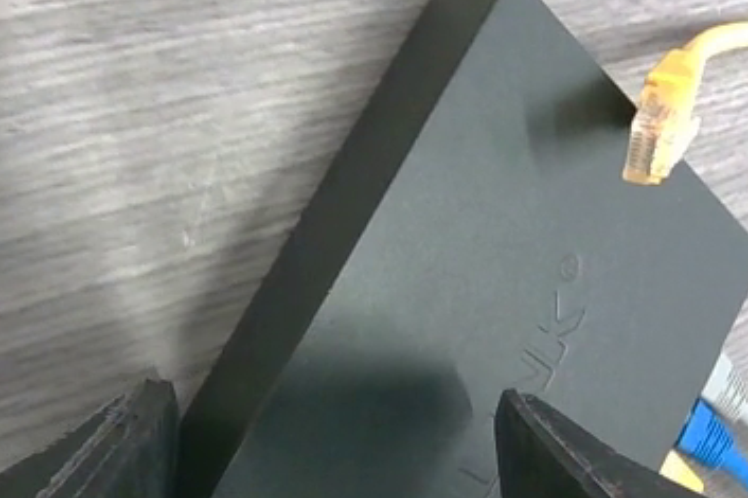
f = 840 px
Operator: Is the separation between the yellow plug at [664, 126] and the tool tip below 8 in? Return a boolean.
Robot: True
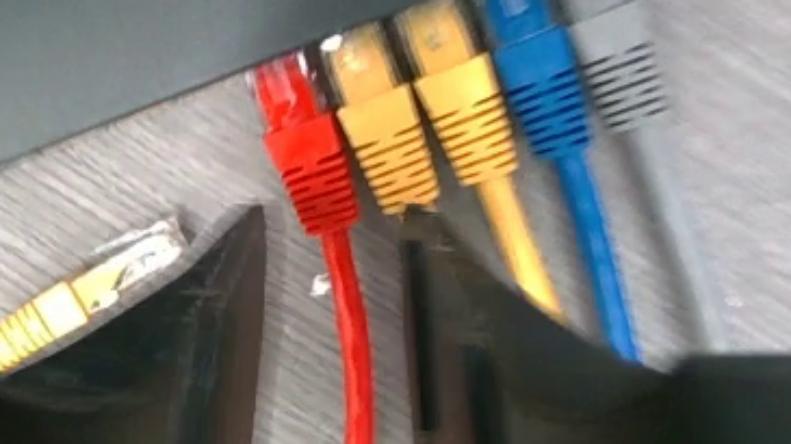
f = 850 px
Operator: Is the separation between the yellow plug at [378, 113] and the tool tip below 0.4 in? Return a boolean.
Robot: False
